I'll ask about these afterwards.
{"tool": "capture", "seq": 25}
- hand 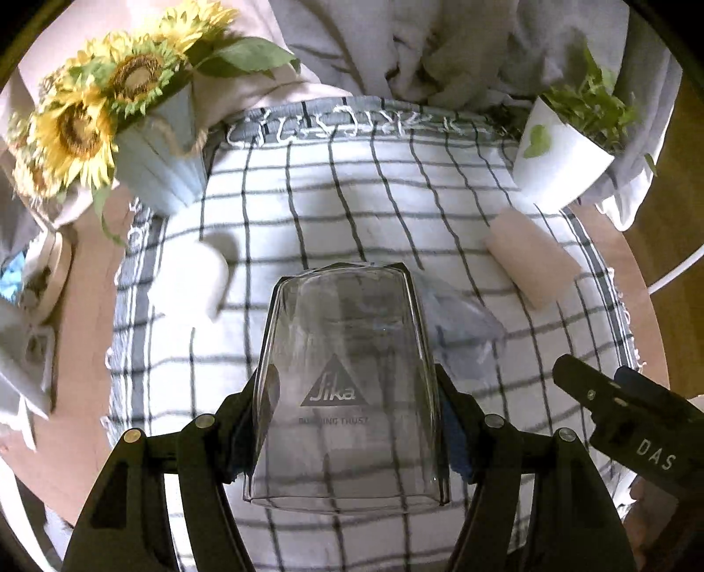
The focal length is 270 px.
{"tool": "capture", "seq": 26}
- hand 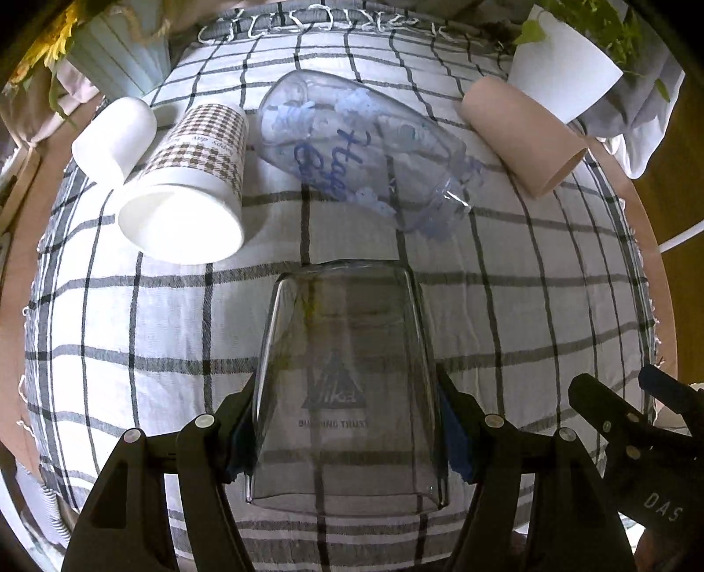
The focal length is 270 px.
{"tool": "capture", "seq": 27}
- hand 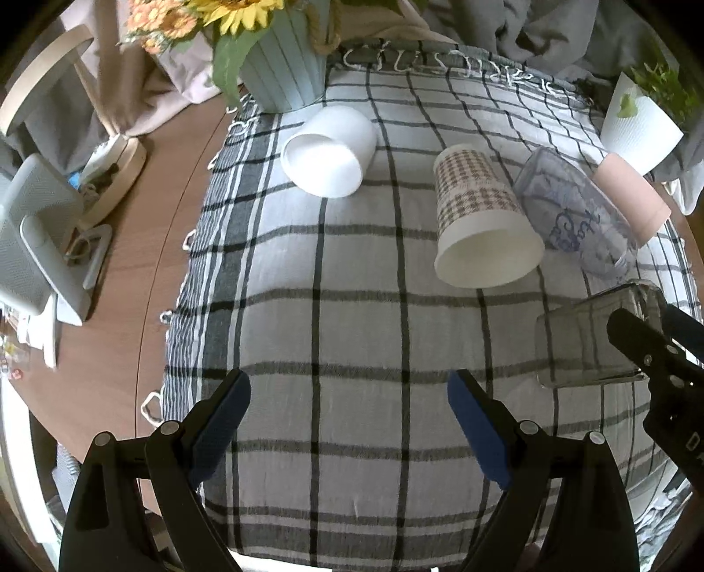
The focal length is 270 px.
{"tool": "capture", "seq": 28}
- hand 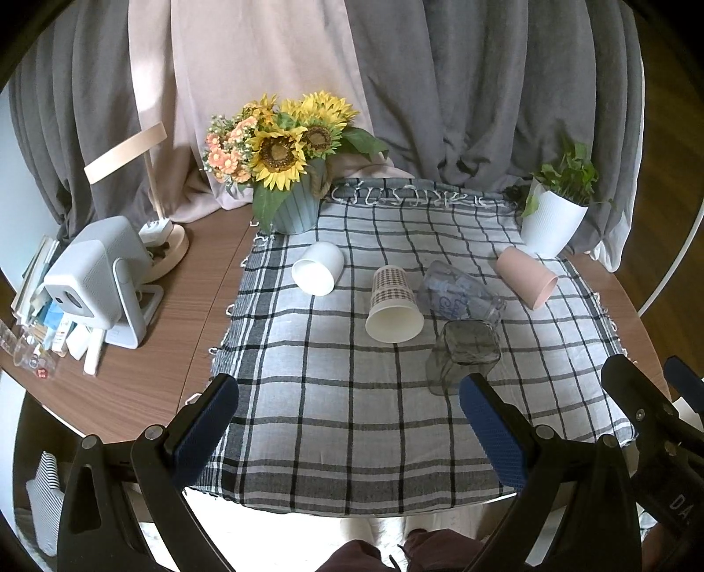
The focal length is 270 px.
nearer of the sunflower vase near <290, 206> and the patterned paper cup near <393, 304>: patterned paper cup
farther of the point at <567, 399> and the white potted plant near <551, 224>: white potted plant near <551, 224>
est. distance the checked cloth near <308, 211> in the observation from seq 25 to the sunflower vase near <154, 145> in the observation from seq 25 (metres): 0.200
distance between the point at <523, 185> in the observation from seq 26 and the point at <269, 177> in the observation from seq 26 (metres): 0.217
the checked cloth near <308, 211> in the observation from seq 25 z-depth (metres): 0.306
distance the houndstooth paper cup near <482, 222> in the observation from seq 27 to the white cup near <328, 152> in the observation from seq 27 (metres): 0.120
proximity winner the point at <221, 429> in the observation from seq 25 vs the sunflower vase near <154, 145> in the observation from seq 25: point at <221, 429> in the observation from seq 25
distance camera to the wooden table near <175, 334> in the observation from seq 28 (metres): 0.381
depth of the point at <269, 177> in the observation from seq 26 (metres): 0.171
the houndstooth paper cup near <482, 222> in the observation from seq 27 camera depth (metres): 0.133
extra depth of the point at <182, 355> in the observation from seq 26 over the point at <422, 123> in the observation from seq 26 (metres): 0.027
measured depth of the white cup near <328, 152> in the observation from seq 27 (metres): 0.179
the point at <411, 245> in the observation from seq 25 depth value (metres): 0.291
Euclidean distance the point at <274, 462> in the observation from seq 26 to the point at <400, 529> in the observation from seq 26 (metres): 0.119
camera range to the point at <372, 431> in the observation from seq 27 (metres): 0.162
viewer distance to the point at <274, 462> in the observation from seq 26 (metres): 0.071
